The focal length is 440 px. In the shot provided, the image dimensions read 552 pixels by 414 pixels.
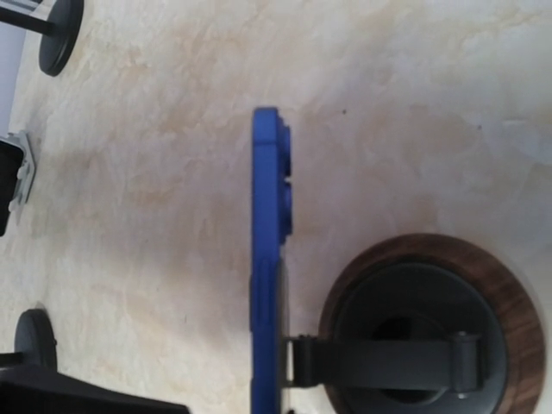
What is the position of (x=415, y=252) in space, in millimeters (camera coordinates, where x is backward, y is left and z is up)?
(-157, -53, -17)

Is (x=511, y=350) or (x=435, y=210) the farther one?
(x=435, y=210)

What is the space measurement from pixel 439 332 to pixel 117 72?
0.349 m

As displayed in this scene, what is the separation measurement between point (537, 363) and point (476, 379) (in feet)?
0.085

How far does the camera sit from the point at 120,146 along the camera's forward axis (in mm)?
356

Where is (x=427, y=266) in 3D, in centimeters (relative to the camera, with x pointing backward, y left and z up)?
(-14.9, -5.5, -2.1)

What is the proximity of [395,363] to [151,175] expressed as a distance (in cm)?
23.5

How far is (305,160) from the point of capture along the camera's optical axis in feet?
0.704

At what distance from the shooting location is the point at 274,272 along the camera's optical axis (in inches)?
4.42

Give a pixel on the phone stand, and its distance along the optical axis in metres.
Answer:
[414, 248], 0.158 metres

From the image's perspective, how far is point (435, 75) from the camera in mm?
170

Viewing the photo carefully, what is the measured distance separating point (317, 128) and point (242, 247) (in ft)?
0.251

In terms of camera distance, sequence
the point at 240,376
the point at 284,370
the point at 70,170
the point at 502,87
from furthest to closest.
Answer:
1. the point at 70,170
2. the point at 240,376
3. the point at 502,87
4. the point at 284,370

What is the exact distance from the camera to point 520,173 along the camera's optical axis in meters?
0.144

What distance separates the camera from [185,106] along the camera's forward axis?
0.961ft

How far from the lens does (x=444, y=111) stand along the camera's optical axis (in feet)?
0.547

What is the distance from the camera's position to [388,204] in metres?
0.181

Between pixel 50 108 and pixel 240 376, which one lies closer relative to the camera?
pixel 240 376
